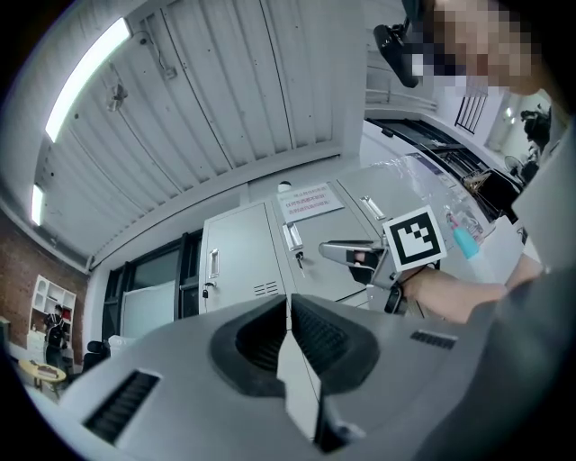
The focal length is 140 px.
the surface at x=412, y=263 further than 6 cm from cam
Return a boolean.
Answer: True
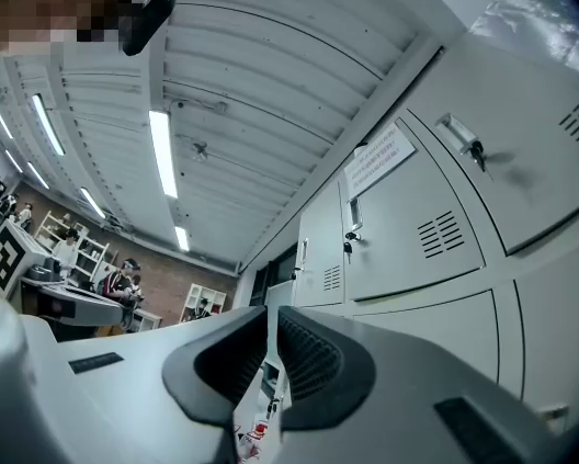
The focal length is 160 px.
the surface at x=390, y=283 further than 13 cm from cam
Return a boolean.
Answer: True
